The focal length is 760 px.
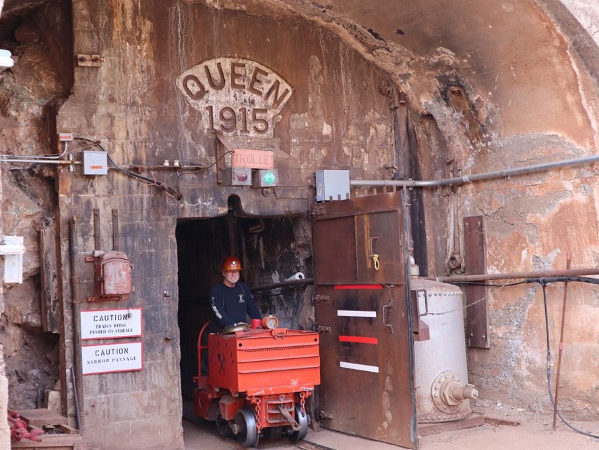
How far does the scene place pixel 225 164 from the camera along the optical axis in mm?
7738

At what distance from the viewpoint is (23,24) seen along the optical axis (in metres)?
7.38

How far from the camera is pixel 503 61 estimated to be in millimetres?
7688

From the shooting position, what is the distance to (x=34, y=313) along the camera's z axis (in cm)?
701

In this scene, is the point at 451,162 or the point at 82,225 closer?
the point at 82,225

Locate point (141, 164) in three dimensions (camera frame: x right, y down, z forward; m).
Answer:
(-1.52, -0.58, 7.35)

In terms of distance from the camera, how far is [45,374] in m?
7.11

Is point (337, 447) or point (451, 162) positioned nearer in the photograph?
point (337, 447)

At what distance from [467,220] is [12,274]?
17.0 feet

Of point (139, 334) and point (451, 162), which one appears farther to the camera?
point (451, 162)

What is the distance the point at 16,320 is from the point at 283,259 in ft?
11.0

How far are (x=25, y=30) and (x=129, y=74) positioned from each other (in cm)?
108

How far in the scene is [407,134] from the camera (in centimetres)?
890

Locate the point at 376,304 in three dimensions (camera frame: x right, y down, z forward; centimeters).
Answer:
(76, 79, 751)

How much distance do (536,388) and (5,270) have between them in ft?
17.6

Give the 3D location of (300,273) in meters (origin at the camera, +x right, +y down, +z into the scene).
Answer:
(0.01, 0.56, 8.78)

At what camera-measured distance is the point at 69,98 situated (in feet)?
23.3

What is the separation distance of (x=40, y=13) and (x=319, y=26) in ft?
9.59

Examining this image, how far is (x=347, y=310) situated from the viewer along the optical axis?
7.88 metres

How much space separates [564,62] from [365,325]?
3187mm

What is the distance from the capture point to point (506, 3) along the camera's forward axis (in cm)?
711
